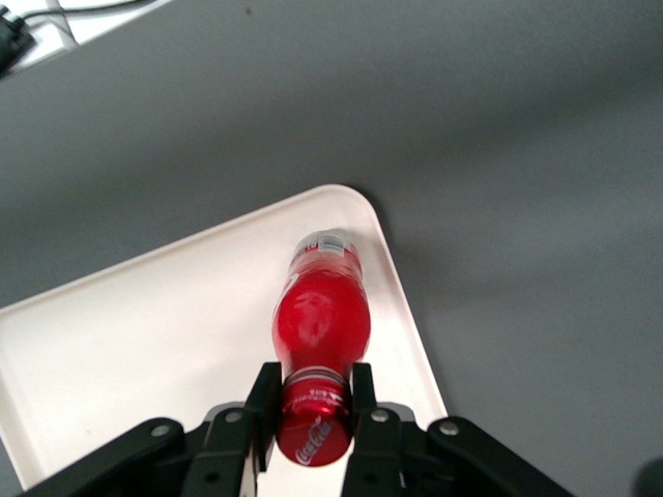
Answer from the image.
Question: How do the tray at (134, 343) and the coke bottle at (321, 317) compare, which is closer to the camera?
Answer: The coke bottle is in front.

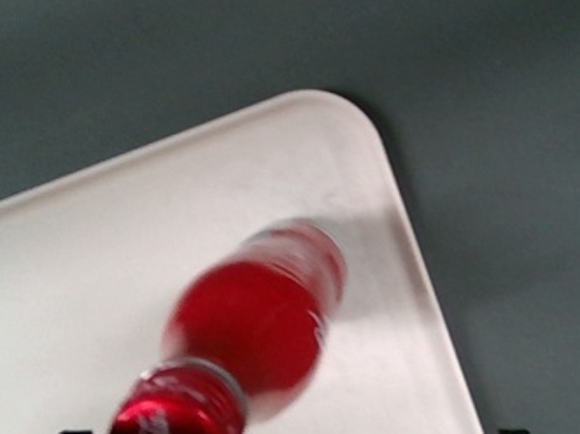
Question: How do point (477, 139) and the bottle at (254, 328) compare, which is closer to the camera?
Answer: The bottle at (254, 328) is in front.

